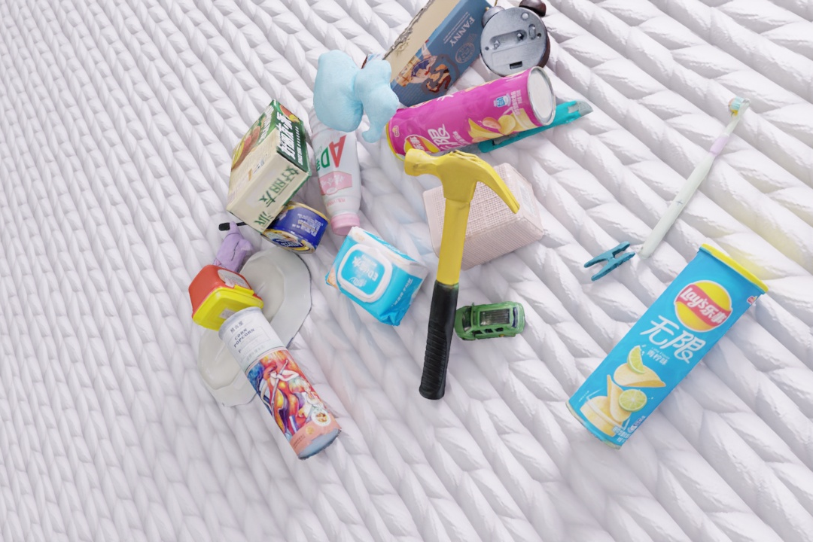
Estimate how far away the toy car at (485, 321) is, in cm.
82.1
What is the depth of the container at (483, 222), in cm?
82.3
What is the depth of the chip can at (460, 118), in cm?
86.6
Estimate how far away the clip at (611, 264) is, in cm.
75.9
